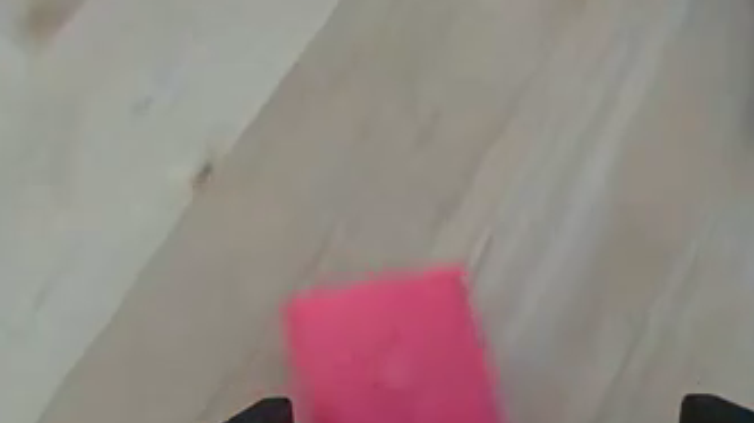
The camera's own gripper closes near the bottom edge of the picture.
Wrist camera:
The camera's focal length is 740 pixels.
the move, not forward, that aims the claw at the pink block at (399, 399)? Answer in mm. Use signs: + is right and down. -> (-13, -1)
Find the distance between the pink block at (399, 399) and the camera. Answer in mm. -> 115
